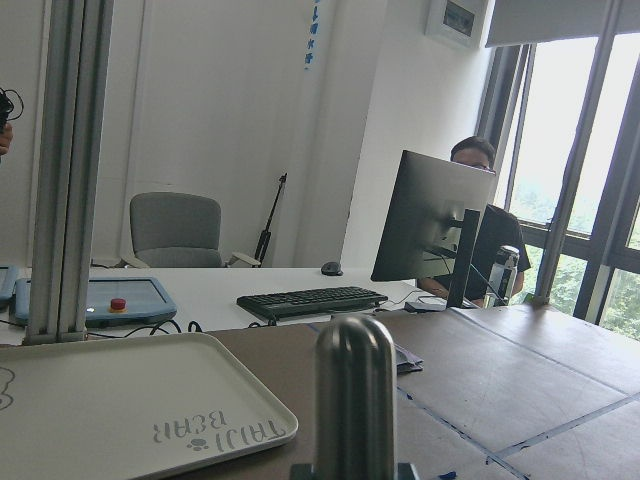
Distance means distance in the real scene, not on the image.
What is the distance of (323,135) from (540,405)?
2.12 metres

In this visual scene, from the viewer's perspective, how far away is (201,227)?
2.22 meters

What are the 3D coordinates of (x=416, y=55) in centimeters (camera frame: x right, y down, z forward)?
(51.6, -100.7, 250.2)

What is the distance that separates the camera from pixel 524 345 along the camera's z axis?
3.084 feet

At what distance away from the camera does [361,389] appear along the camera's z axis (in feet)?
0.35

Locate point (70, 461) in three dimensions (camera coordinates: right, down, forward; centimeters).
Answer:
(-21.9, 19.2, 40.5)

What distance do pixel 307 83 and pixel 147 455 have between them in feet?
7.91

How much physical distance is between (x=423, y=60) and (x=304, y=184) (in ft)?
3.09

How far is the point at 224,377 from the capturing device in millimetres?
601

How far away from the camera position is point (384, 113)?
2.45 metres

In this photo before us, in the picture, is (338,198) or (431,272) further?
(338,198)

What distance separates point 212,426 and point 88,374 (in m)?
0.17

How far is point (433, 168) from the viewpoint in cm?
115.7

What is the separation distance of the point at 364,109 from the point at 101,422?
215.5 centimetres

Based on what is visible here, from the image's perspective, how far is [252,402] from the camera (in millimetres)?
552

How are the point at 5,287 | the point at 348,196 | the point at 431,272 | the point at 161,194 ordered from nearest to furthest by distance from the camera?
the point at 5,287 < the point at 431,272 < the point at 161,194 < the point at 348,196

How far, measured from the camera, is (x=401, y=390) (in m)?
0.65

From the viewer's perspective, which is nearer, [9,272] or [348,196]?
[9,272]

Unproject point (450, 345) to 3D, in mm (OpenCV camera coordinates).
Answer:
(242, 191, 866)

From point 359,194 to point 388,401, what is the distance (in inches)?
93.90

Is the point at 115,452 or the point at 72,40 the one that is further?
the point at 72,40

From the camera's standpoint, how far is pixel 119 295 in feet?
3.36

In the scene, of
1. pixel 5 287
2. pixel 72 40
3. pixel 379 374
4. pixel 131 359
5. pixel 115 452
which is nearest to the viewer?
pixel 379 374
